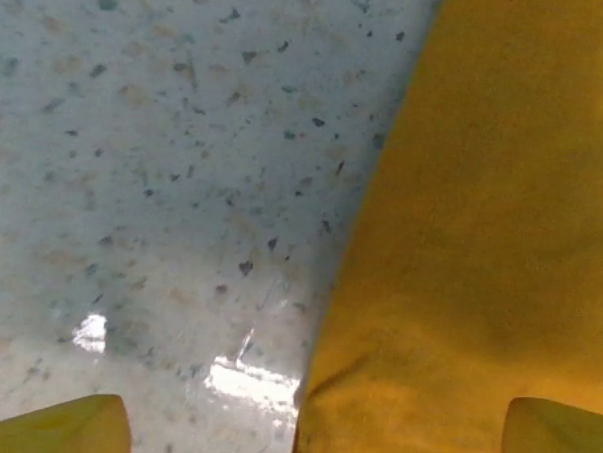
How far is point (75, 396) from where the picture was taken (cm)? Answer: roughly 10.9 centimetres
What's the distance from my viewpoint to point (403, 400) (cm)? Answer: roughly 10.5 centimetres
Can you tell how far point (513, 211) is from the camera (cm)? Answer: roughly 9.5 centimetres
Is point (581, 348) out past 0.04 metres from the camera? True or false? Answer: true
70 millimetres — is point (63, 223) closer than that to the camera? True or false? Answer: false
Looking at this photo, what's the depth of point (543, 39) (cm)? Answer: roughly 8.6 centimetres
